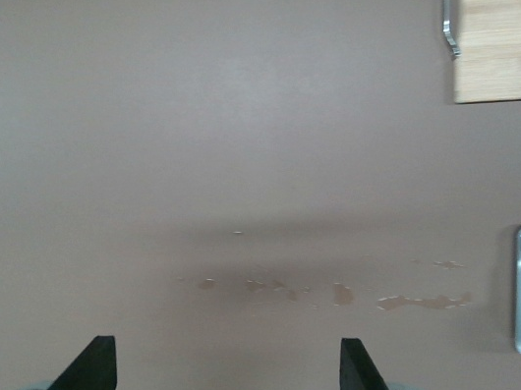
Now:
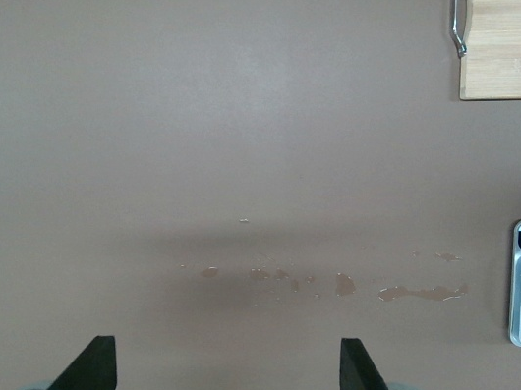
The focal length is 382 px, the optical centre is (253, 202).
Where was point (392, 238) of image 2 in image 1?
[389, 246]
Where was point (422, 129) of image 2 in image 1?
[416, 134]
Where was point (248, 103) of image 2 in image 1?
[237, 116]
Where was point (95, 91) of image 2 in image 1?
[89, 111]
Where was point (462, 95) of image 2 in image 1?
[457, 99]
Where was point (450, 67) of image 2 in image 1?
[443, 70]
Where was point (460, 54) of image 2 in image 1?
[453, 56]
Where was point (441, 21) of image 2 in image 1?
[433, 23]
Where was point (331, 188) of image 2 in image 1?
[325, 197]
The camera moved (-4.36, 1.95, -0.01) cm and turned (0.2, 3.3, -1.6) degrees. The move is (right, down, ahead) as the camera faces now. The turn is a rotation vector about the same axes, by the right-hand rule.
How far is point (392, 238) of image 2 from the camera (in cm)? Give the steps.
Match in image 1: (389, 246)
Lens distortion: small
Without the rotation = (389, 246) rotated by (-0.2, -3.3, 1.6) degrees = (363, 250)
Disparity in x = 363 - 392 = -29 px
Pixels from centre = 363 - 253 = 110 px
Depth = (focal length * move right - pixels from centre * move ahead) / disparity = (382 * (-4.36) - 110 * (-0.01)) / (-29) = (-1665.52 - (-1.1)) / (-29) = -1664.42 / (-29) = 57.4 cm
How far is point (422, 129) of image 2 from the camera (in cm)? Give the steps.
Match in image 1: (416, 134)
Lens distortion: small
Without the rotation = (416, 134) rotated by (-0.2, -3.3, 1.6) degrees = (392, 141)
Disparity in x = 392 - 422 = -30 px
Pixels from centre = 392 - 253 = 139 px
Depth = (focal length * move right - pixels from centre * move ahead) / disparity = (382 * (-4.36) - 139 * (-0.01)) / (-30) = (-1665.52 - (-1.39)) / (-30) = -1664.13 / (-30) = 55.5 cm
